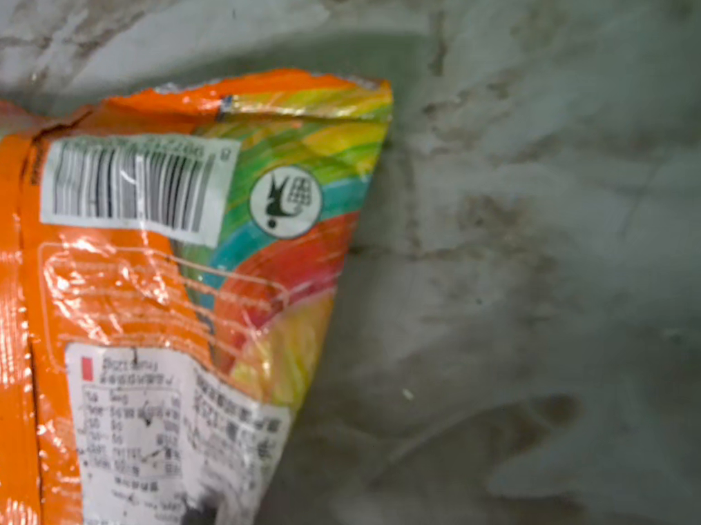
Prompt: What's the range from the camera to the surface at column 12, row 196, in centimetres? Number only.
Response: 7.8

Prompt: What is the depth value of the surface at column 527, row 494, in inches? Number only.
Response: 3.7

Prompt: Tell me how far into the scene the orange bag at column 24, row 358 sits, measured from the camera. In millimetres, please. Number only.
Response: 82

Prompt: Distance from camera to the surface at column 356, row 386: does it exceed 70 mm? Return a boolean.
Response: true

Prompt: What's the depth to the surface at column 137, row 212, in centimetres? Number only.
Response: 7.8

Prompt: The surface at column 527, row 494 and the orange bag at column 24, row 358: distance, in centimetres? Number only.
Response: 9.9

